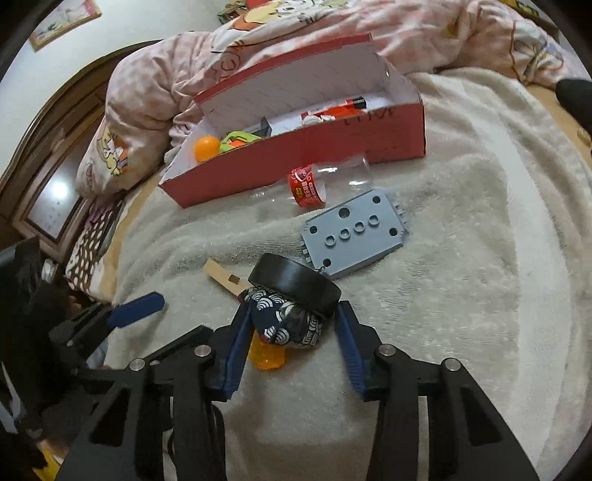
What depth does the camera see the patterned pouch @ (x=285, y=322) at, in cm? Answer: That's 10.3 centimetres.
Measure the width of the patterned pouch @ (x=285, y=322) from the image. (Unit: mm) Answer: My estimate is 24 millimetres.
